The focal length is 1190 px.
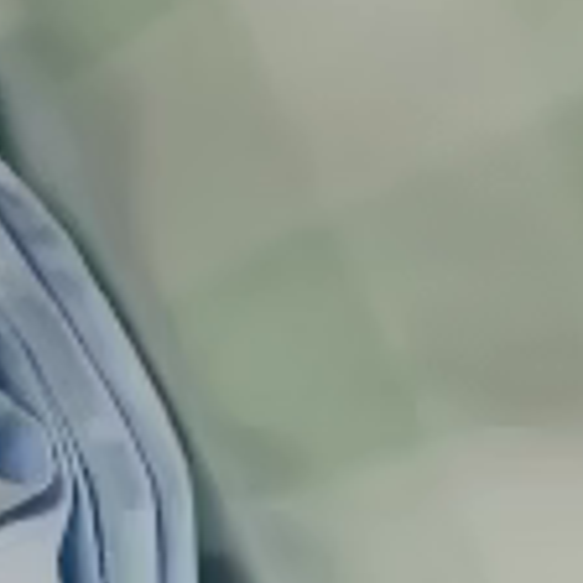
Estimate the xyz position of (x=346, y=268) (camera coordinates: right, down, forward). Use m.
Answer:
(0.009, -0.004, 0.208)

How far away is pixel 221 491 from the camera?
0.238m

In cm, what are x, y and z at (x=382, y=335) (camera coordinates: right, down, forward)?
(1.6, 0.8, 20.7)

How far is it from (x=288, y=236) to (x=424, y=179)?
29 millimetres

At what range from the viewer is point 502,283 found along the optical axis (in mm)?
193

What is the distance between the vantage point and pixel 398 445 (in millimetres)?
212

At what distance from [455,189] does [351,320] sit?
31 mm

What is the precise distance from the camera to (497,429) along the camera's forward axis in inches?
7.87

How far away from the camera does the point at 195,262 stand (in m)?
0.226

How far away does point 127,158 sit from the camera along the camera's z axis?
227 mm

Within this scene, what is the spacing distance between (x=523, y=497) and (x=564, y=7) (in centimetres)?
7.8

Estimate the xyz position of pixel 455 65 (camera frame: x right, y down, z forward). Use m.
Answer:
(0.025, -0.034, 0.188)

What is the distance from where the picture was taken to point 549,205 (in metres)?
0.186

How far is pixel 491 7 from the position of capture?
18.3 cm

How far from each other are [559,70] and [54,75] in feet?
0.321

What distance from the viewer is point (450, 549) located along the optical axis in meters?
0.211

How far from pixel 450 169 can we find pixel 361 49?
0.078 feet

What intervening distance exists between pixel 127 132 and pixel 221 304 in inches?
1.43
